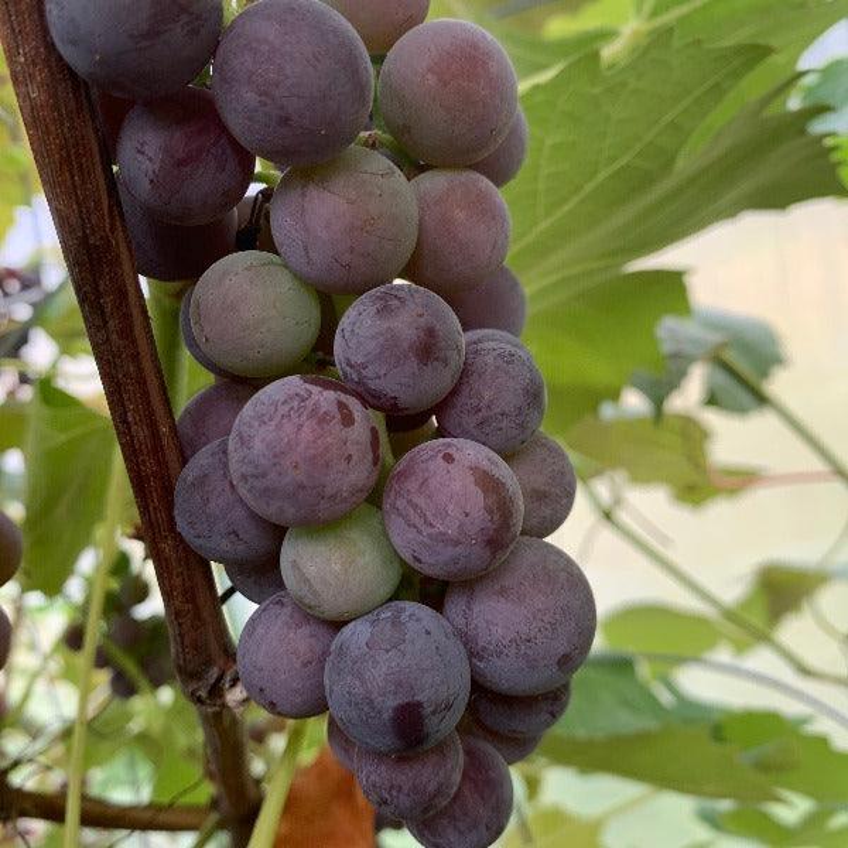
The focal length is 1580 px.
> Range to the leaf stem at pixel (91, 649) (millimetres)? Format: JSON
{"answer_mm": 266}
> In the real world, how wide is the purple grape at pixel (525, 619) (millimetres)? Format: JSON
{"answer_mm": 21}
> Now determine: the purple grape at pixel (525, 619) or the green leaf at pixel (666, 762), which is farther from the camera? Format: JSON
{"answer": "green leaf"}
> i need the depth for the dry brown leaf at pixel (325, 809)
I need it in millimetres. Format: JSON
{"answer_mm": 262}
